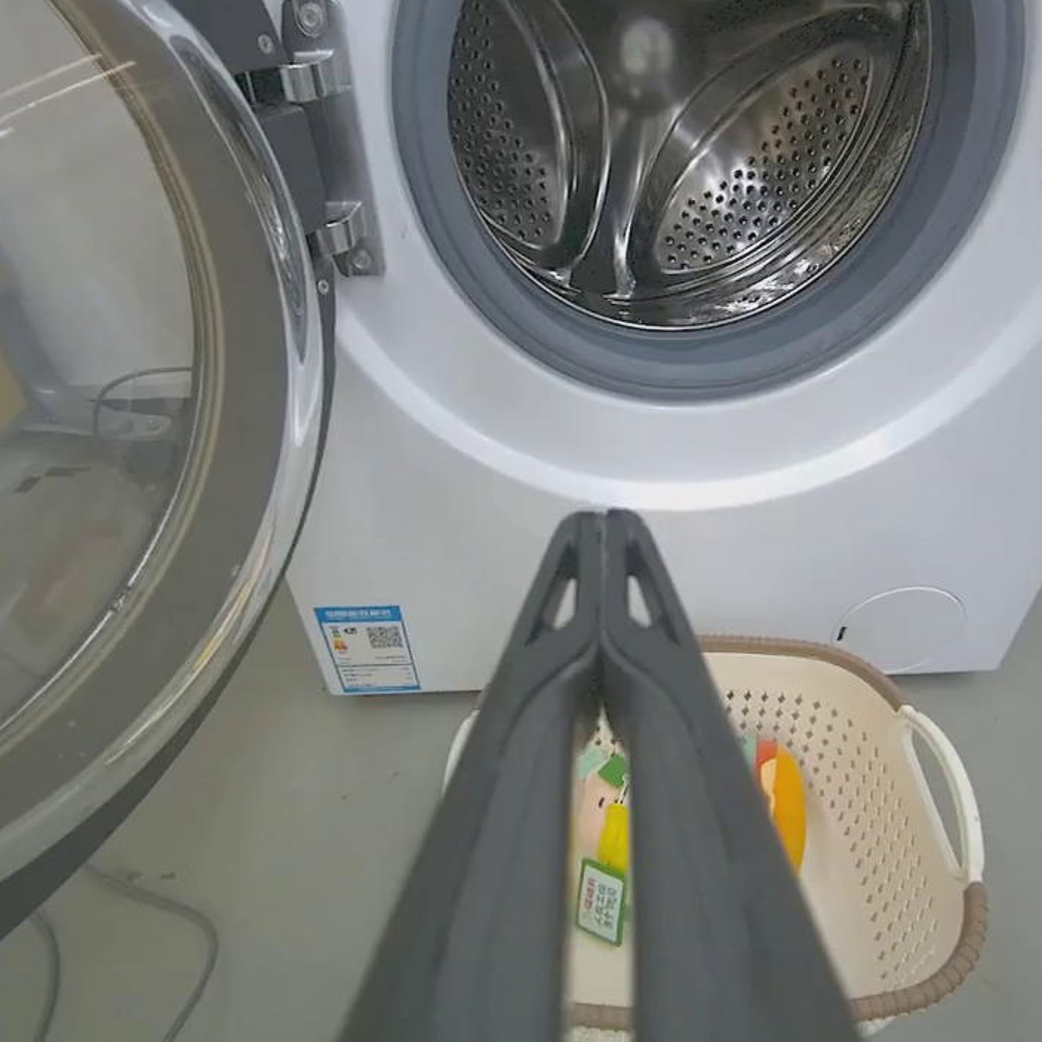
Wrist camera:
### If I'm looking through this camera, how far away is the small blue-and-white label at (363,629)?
Roughly 59.4 centimeters.

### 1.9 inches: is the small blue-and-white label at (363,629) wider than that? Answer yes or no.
Yes.

